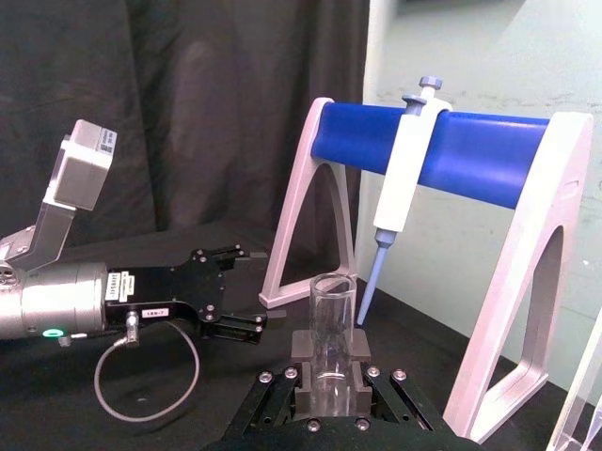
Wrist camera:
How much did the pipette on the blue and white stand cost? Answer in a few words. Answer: Can't tell from the photo.
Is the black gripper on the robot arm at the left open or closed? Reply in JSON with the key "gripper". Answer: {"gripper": "open"}
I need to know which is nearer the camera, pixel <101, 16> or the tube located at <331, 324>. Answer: tube located at <331, 324>
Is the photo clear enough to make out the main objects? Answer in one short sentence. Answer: Yes, the main objects are clear enough to make out.
